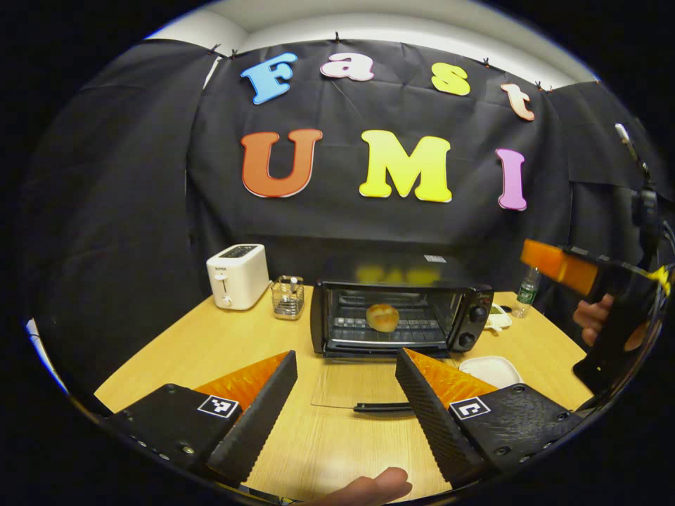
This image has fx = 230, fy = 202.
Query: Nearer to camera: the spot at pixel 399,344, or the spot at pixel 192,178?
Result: In the comparison between the spot at pixel 399,344 and the spot at pixel 192,178, the closer to the camera is the spot at pixel 399,344.
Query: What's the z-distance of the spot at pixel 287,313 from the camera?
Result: Along the camera's viewing axis, the spot at pixel 287,313 is 524 millimetres out.
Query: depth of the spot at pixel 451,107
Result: Looking through the camera, the spot at pixel 451,107 is about 628 millimetres away.
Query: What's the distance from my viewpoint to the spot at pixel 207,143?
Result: The depth at the spot at pixel 207,143 is 648 millimetres.
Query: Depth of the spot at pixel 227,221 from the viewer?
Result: Along the camera's viewing axis, the spot at pixel 227,221 is 747 millimetres out.
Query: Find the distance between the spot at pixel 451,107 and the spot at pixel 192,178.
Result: The vector from the spot at pixel 451,107 to the spot at pixel 192,178 has a length of 1060 millimetres.
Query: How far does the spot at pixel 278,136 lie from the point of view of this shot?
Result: The range from the camera to the spot at pixel 278,136 is 686 millimetres.
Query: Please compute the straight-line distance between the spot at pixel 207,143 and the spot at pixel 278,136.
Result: Measured point to point, the spot at pixel 207,143 and the spot at pixel 278,136 are 280 millimetres apart.
